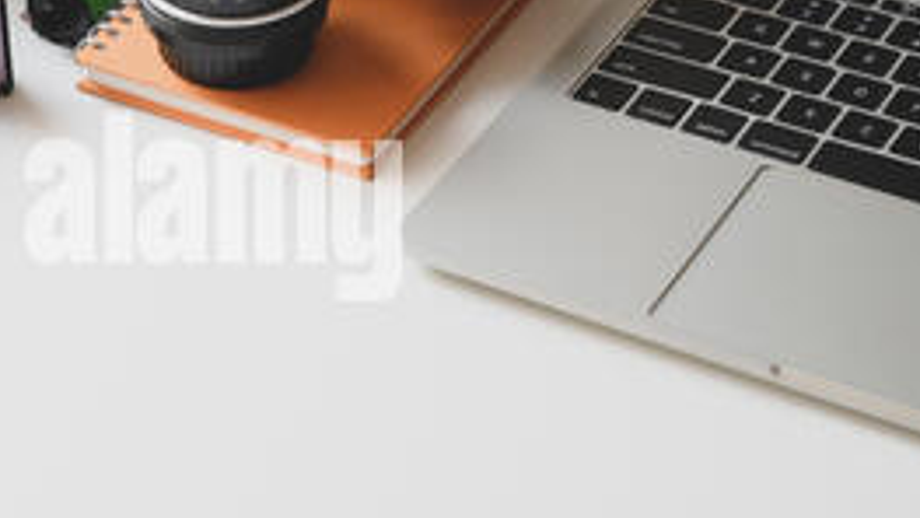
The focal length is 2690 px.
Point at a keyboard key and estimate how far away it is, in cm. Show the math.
Pixel: (666, 71)
Opposite edges: (606, 61), (725, 85)
Apparent size = √((725 - 606)² + (85 - 61)²) = 121 px
Physical size ≈ 3.7 cm
Distance = focal length × physical size / apparent size = 2690 × 3.7 / 121 = 82.3 cm
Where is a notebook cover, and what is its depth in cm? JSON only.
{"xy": [344, 71], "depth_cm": 83.2}
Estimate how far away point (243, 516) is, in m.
0.713
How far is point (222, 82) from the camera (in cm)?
82.6
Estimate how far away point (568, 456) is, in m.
0.724
